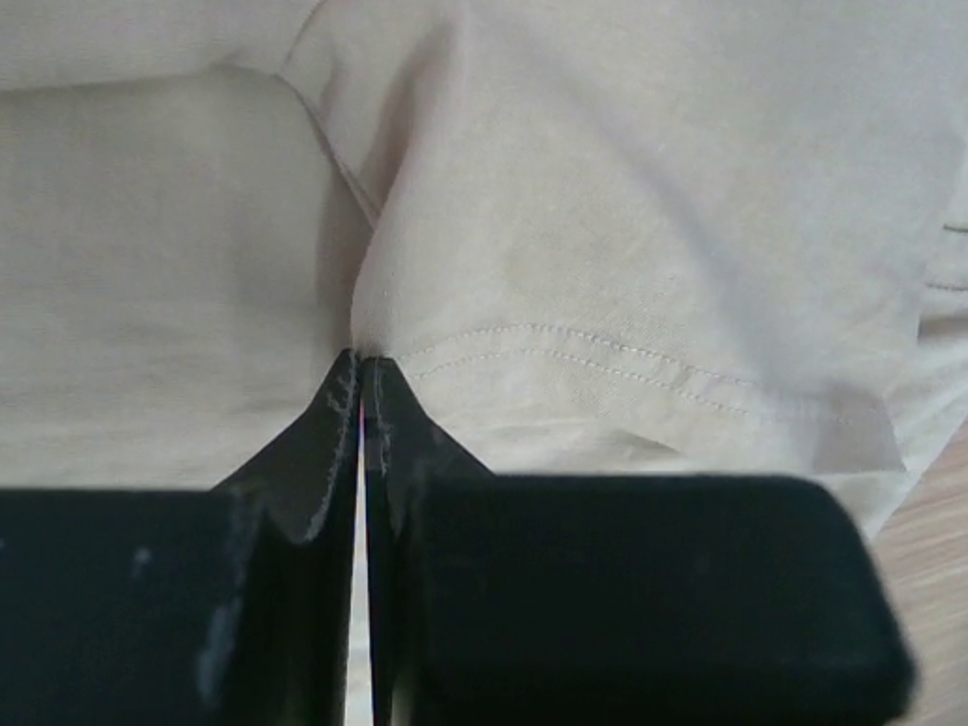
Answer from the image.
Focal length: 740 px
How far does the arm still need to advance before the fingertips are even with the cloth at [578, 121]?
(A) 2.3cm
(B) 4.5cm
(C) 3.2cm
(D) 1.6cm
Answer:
(B) 4.5cm
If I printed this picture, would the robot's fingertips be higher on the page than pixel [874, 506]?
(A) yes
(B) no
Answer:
(A) yes
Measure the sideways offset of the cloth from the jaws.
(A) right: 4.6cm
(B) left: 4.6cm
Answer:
(A) right: 4.6cm
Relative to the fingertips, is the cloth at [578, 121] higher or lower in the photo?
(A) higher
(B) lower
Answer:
(A) higher
